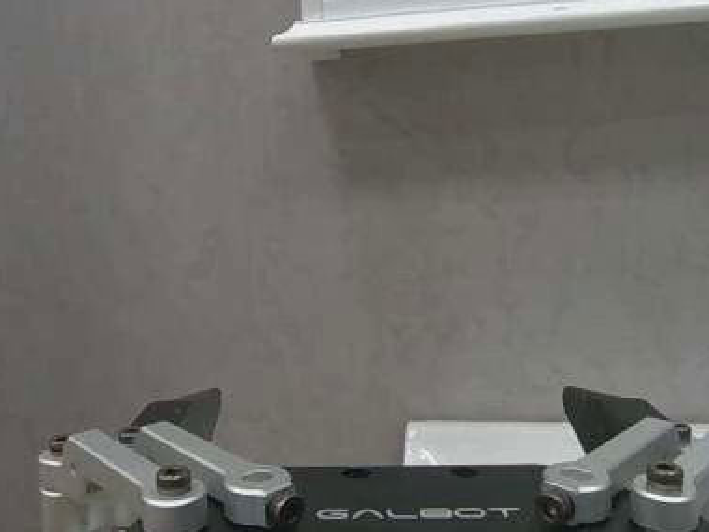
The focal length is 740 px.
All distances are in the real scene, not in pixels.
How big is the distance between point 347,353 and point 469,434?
142 mm

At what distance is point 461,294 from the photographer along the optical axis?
709 mm

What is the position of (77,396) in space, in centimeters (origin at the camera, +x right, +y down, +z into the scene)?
(-30.9, 14.5, 81.8)

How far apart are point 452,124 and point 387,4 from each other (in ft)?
0.481

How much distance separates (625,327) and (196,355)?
434mm

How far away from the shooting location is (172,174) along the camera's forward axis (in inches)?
29.19

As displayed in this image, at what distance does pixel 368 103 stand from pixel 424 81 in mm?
57

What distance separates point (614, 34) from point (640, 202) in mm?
153

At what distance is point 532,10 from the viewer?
1.750 feet

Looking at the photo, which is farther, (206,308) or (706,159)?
(206,308)

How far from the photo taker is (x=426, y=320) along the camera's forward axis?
72.2 cm

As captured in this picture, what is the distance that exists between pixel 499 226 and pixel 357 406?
23.4 cm

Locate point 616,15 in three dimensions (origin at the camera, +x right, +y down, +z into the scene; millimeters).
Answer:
(191, -182, 522)

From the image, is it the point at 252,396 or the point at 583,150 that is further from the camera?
the point at 252,396

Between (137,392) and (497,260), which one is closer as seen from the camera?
(497,260)

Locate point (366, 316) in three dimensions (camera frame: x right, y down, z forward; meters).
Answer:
(0.012, 0.050, 0.732)

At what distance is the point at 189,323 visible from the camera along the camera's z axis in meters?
0.772

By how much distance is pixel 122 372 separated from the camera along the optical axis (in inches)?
31.53

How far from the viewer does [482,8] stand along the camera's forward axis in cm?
55.3

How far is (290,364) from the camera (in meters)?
0.760

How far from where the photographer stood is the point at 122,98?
0.736 metres
